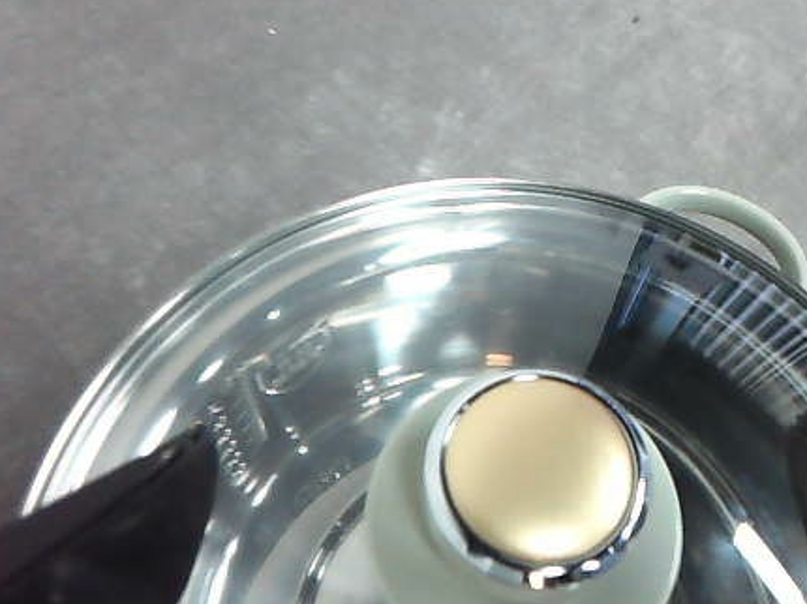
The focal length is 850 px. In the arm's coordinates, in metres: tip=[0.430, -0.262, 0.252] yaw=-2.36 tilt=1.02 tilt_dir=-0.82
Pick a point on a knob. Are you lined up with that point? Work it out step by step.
Knob: at (533, 498)
Spot straight below the gripper: (494, 539)
Error right in the image ≈ 0.008 m
Error up in the image ≈ 0.008 m
Image right, in the arm's axes = (cos(yaw), sin(yaw)) = (cos(-2.36), sin(-2.36)) = (-0.710, -0.704)
Image up, in the arm's axes = (-sin(yaw), cos(yaw)) = (0.704, -0.710)
Move = error right × image right + error up × image up = 0.008 × (-0.710, -0.704) + 0.008 × (0.704, -0.710) = (0.000, -0.011) m
Target = tip + move = (0.430, -0.262) + (0.000, -0.011) = (0.430, -0.273) m
Length of the move = √(0.000² + (-0.011)²) = 0.011 m
Lined up (within 0.02 m)? 0.011 < 0.02, so yes
